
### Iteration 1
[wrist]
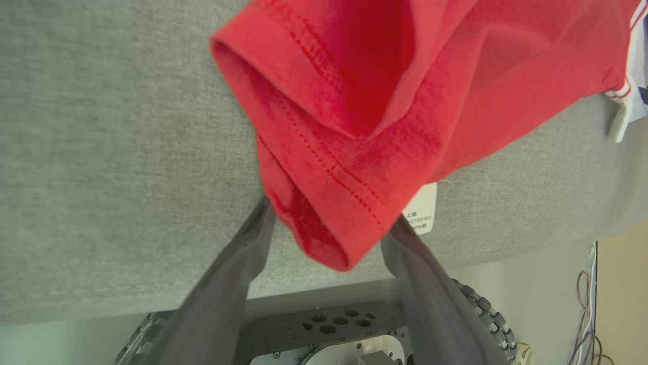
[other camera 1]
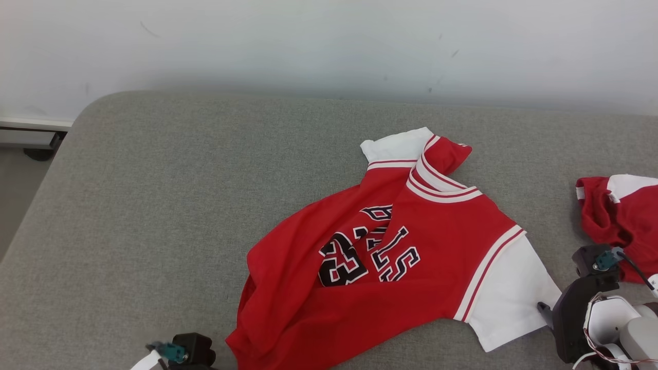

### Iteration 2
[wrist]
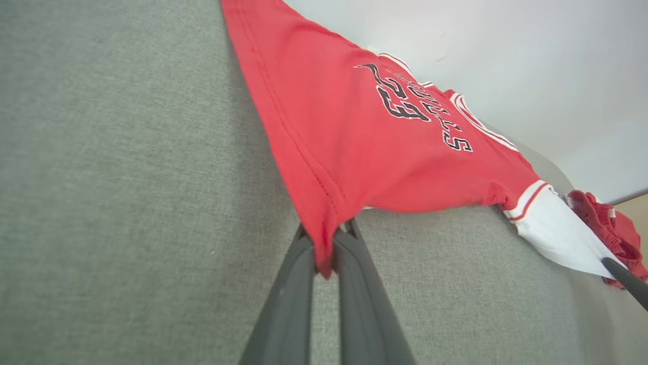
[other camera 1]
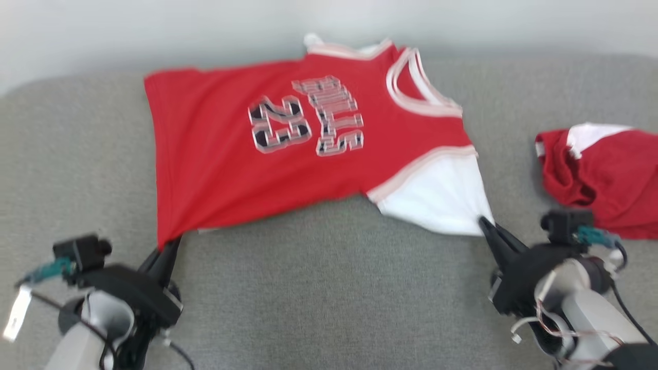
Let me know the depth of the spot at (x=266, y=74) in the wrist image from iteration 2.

17.2 cm

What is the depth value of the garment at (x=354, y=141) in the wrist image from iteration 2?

16.9 cm

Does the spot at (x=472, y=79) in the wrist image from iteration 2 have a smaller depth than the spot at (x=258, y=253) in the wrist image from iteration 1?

No

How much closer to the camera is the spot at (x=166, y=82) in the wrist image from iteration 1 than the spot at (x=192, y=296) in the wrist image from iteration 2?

3.5 cm

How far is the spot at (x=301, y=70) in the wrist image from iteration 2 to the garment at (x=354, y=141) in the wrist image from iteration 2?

7.0 cm

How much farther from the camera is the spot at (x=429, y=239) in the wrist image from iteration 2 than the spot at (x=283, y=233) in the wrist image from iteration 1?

8.0 cm

